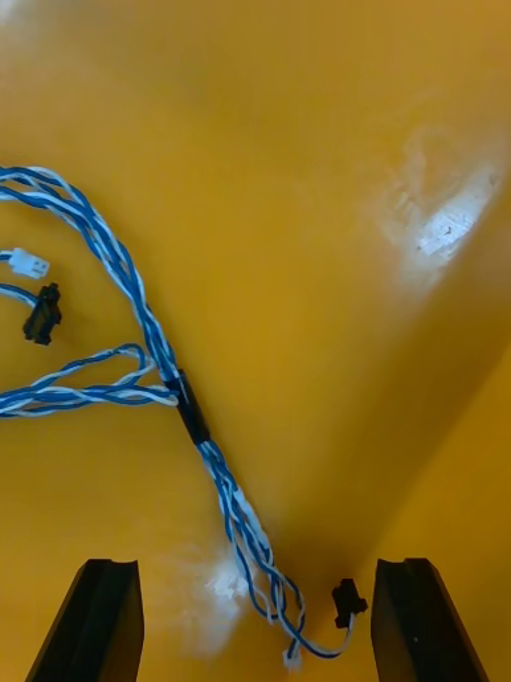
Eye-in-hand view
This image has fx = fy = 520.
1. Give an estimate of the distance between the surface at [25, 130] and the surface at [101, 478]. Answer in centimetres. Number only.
9.1
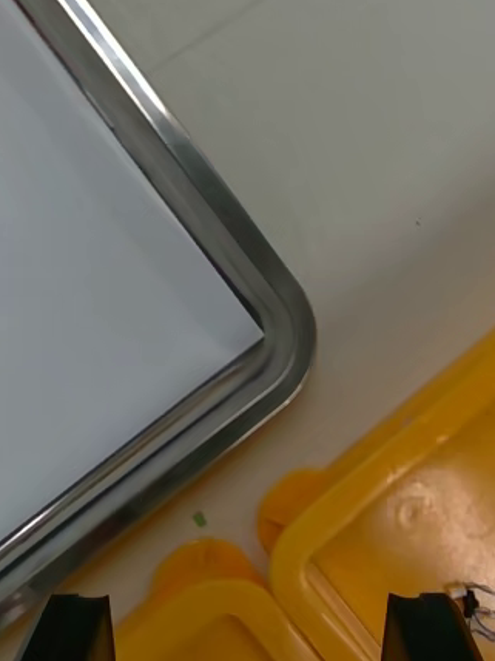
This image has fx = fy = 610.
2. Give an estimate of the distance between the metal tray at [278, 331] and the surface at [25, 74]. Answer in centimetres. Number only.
17.1
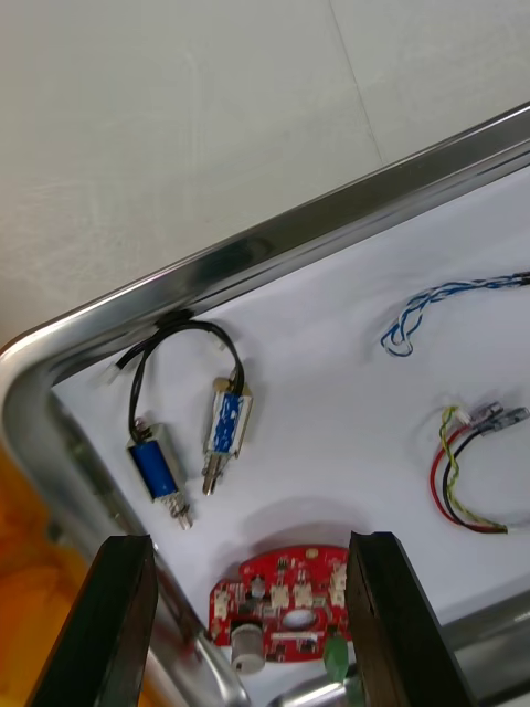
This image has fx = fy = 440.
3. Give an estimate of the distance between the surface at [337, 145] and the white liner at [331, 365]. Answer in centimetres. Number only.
9.0
